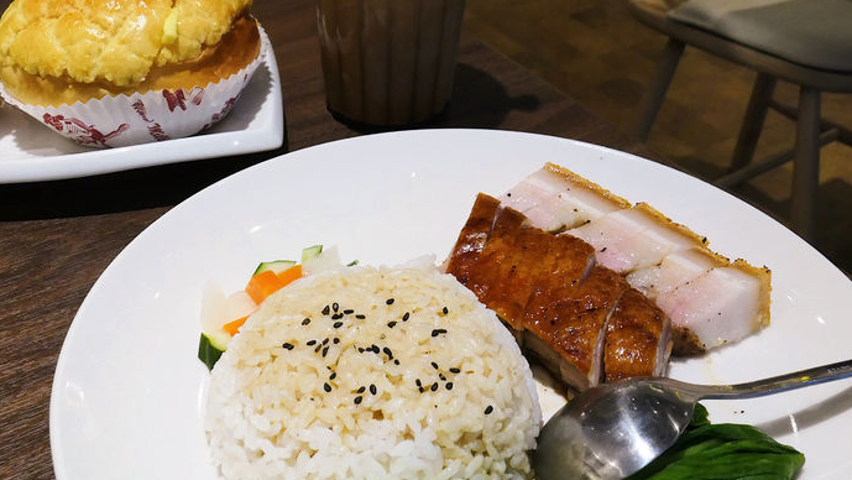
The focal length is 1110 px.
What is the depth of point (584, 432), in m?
0.36
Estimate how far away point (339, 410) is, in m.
0.36
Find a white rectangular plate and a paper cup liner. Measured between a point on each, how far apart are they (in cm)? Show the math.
White rectangular plate: pixel (24, 149), depth ≈ 46.9 cm
Paper cup liner: pixel (145, 110), depth ≈ 45.5 cm
Difference in the image plane ≈ 5.7 cm
Depth difference = 46.9 - 45.5 = 1.4 cm
Total distance = √(difference in the image plane² + depth difference²) = √(5.7² + 1.4²) = 5.9 cm
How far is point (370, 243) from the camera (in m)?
0.44
